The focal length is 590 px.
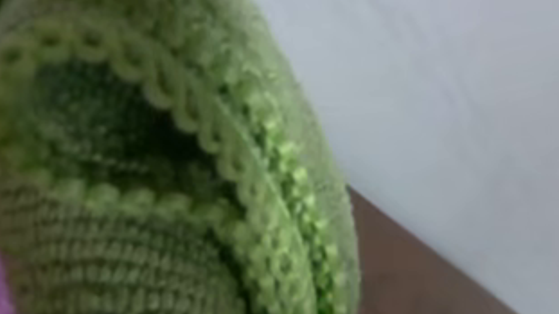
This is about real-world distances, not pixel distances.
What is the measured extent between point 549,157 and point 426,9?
0.815 feet

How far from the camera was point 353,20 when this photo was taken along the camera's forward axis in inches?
17.43

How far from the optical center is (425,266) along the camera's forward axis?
0.788 m

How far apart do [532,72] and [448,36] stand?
0.281 feet

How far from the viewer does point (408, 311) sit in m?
0.713

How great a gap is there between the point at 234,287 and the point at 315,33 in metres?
0.402

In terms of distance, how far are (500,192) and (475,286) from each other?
325 millimetres

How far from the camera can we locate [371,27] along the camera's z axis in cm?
44.7

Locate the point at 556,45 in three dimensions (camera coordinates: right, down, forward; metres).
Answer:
(0.213, -0.086, 0.447)

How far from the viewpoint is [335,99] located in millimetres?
533

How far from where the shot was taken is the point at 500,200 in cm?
67.3

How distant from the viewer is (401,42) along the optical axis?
459mm

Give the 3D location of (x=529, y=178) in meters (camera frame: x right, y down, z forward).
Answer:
(0.265, 0.022, 0.627)

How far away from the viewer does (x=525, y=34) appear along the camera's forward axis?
0.439 meters

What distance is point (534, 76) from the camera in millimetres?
480

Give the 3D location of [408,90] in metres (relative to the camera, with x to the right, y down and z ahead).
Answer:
(0.113, -0.059, 0.512)
